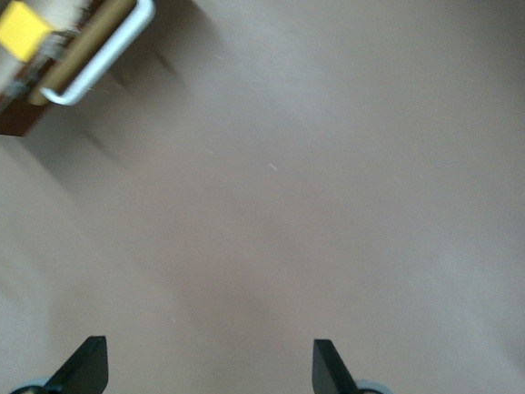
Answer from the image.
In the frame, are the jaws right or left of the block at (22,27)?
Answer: right
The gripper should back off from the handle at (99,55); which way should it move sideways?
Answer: right
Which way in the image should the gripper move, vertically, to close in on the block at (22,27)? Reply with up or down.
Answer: up
